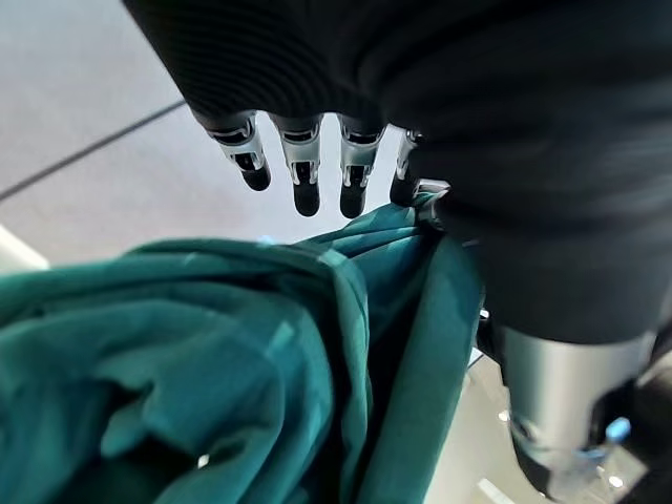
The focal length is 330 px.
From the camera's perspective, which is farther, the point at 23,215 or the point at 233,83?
the point at 23,215

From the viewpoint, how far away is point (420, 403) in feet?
0.368

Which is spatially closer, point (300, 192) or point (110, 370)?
point (110, 370)

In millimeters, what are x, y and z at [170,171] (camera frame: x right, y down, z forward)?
(-235, -137, 450)

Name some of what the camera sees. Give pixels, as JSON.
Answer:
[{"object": "cloth", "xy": [211, 358]}]

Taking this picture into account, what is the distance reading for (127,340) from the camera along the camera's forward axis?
0.292 ft

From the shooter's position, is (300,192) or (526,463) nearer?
(526,463)

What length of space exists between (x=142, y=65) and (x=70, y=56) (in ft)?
0.256

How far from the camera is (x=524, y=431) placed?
0.289 ft

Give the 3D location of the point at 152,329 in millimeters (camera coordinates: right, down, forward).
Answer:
(-51, 16, 89)

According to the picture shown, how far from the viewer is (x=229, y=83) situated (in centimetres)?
7.1

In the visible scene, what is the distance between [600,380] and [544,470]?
0.126 ft

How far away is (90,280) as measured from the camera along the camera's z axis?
90 mm

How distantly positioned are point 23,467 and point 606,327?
14.0 centimetres

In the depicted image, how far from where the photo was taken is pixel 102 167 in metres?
0.417

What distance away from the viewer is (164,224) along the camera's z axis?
0.448 metres

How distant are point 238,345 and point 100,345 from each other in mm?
36

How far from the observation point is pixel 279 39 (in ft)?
0.188
